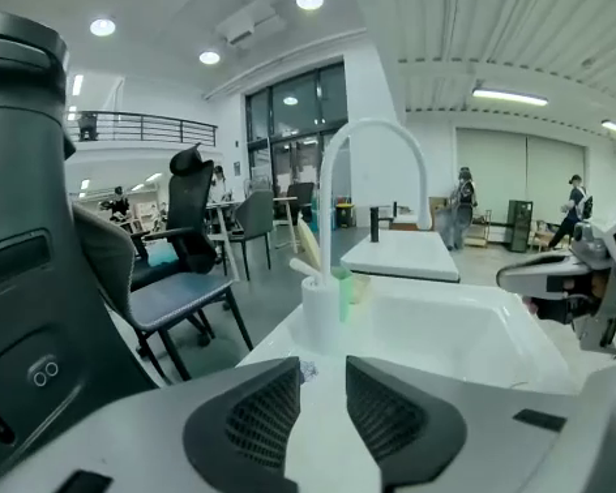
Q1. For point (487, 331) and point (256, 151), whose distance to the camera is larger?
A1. Point (256, 151)

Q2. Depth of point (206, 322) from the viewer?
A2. About 0.98 meters

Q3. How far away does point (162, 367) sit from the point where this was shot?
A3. About 0.79 meters

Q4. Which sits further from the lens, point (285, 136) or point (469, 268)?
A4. Point (285, 136)

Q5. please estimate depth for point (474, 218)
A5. About 3.37 meters

